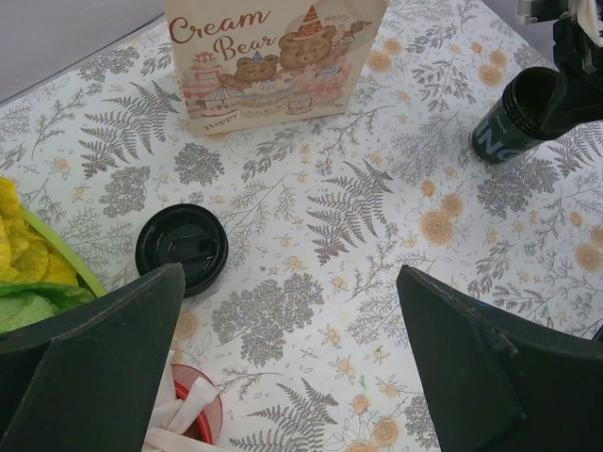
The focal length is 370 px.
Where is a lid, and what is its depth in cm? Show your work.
Pixel: (185, 234)
Edge pixels: (143, 226), (223, 267)
Apparent size = √((223 − 143)² + (267 − 226)²) = 90 px
Real size ≈ 9.2 cm
Distance from the camera = focal length × real size ÷ apparent size = 370 × 9.2 ÷ 90 = 37.8 cm
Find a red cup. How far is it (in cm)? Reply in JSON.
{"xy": [205, 430], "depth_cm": 24.8}
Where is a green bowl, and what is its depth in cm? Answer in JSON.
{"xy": [87, 278], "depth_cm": 33.0}
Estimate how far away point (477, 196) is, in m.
0.504
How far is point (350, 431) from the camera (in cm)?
39.6
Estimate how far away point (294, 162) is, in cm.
48.2
